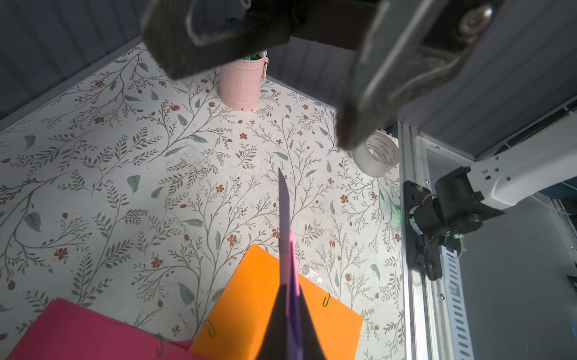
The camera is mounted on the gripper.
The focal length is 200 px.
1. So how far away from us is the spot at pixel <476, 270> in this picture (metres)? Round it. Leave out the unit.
0.43
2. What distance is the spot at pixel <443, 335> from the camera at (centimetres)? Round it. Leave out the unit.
34
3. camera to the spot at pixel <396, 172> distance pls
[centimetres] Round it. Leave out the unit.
51
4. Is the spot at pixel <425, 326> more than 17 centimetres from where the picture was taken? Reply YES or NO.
YES
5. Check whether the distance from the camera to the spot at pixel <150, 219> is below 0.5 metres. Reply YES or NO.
YES
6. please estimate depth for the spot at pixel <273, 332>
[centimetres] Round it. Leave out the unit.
7
